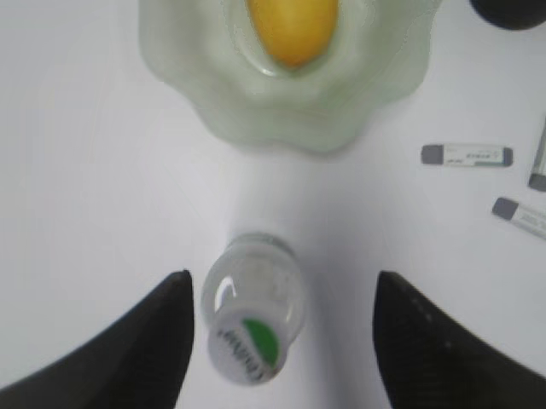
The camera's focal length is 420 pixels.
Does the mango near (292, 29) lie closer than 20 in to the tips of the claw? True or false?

true

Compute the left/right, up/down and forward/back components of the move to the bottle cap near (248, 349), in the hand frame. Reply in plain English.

In the end effector's own frame, reaching the bottle cap near (248, 349) takes a move of 0.5 in left, 1.6 in down and 1.2 in forward.

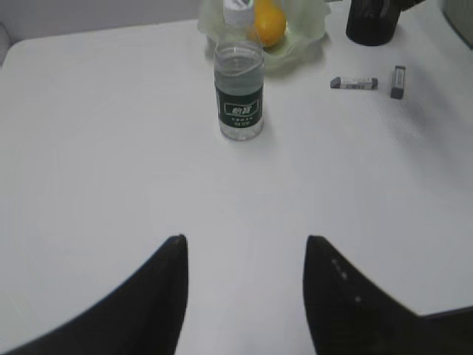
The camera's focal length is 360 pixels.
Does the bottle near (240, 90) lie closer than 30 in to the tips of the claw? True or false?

true

